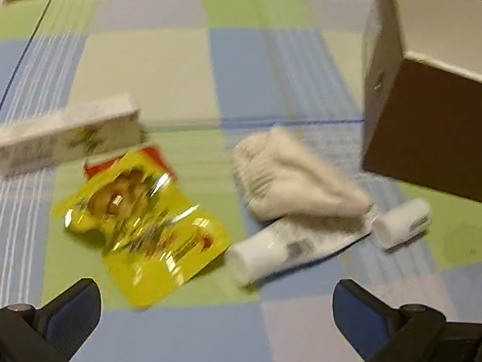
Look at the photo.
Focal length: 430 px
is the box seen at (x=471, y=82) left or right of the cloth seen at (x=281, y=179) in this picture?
right
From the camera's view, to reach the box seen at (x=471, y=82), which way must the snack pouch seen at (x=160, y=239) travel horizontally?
right
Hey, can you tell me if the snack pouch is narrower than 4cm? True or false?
False.
